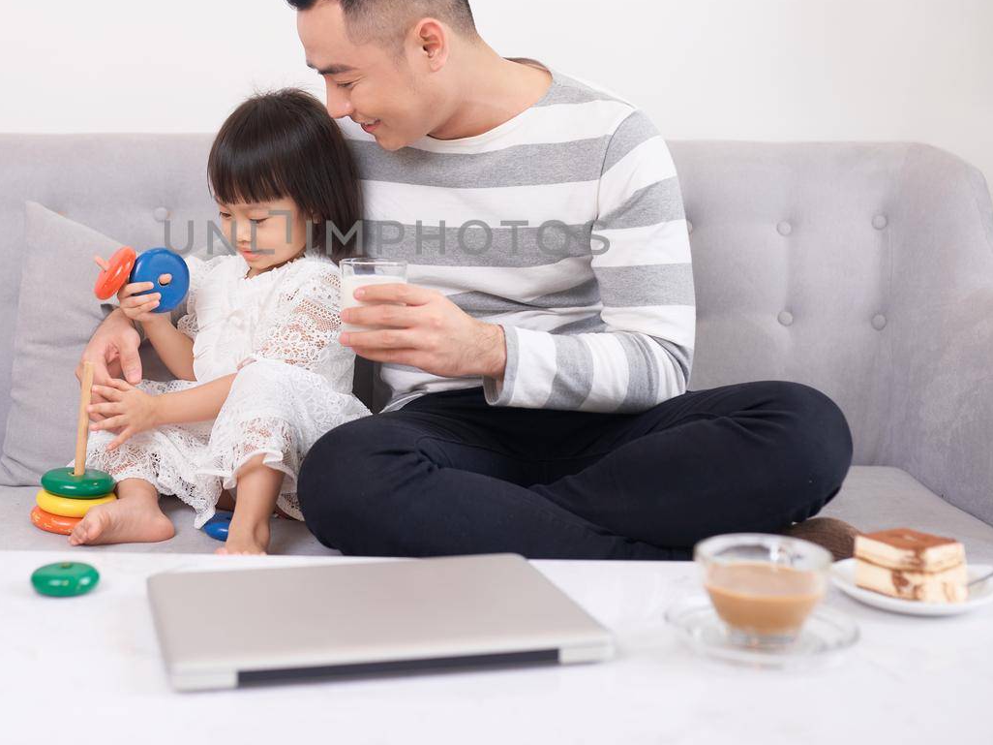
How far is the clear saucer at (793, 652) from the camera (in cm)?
96.2
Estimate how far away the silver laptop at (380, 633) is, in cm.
94.4
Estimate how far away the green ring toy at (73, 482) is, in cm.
169.3
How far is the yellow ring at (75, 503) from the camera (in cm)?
167.4
